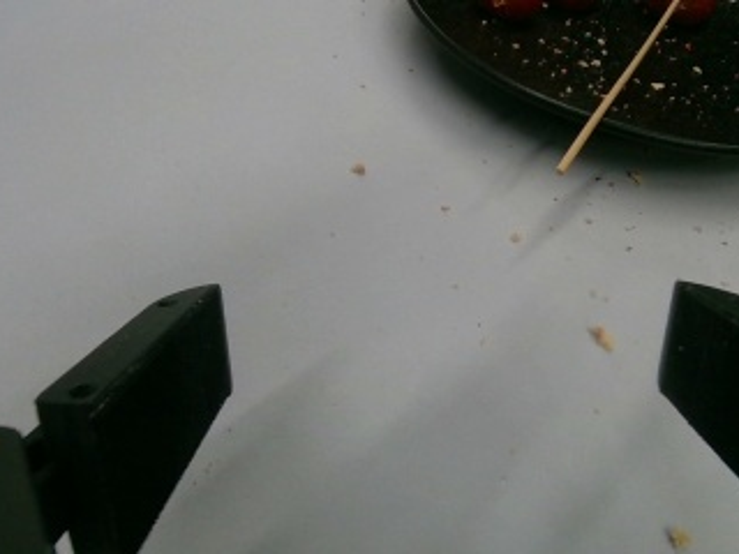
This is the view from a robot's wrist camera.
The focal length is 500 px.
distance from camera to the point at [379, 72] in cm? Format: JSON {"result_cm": 20.4}
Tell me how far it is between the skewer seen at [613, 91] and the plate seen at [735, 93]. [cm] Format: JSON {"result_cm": 6.5}
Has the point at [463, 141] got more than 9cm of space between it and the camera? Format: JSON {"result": true}
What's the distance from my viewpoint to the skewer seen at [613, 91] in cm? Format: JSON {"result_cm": 16.7}
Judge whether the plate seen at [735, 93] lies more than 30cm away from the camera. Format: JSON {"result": false}
